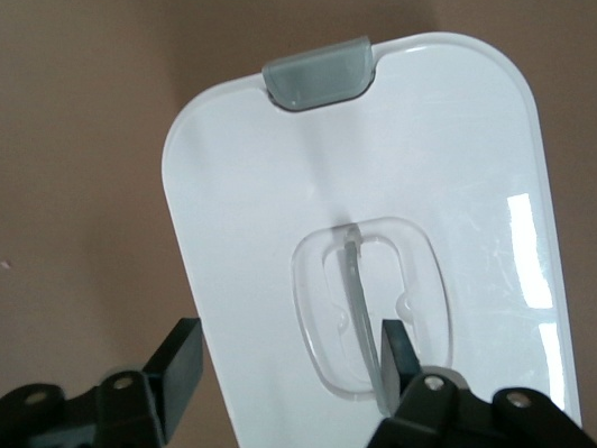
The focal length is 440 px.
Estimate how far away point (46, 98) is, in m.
0.44
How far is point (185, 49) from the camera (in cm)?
41.5
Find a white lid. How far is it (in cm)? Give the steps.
Location: (428, 161)
Edge pixels: (187, 273), (553, 219)
Size in the image = sqrt((553 - 187)^2 + (273 - 219)^2) = 370 px
True size ≈ 23.3 cm
Depth = focal length * true size / size in the image = 440 * 23.3 / 370 = 27.7 cm
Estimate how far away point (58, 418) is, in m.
0.10
